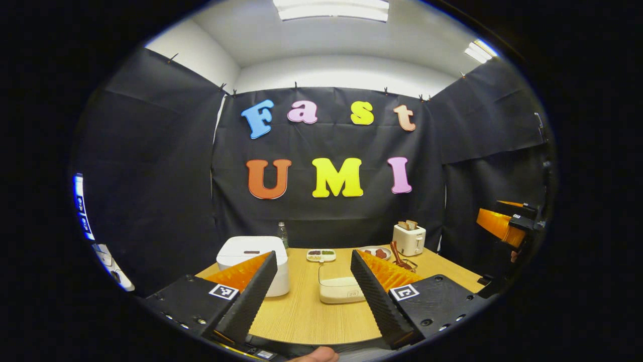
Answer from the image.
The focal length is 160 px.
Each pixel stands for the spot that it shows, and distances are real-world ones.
The vector from point (328, 169) to point (308, 183) has a length of 16.3 centimetres.
The image puts point (308, 183) at a depth of 102.3 centimetres.
Seen from the camera, point (328, 169) lies at a depth of 103.4 centimetres.
Point (314, 204) is at a depth of 101.2 centimetres.
The straight-line distance between point (359, 140) and point (337, 205) is 52.1 centimetres.
